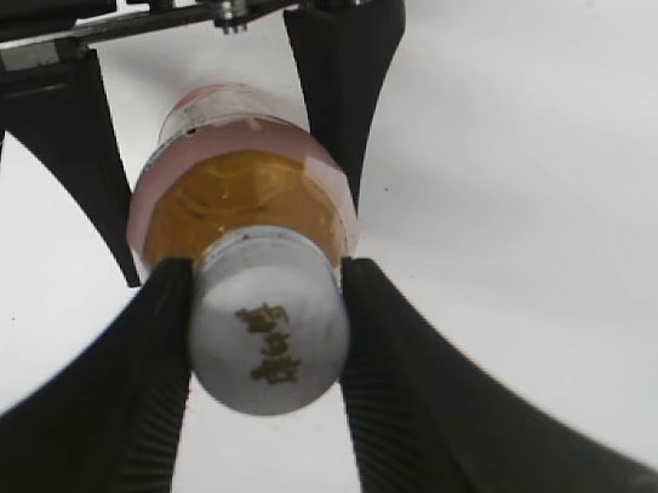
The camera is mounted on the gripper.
Q1. Work out how far the white cap seen at 268,331 is from the camera's viewpoint. No need to be exact.
A1. about 0.10 m

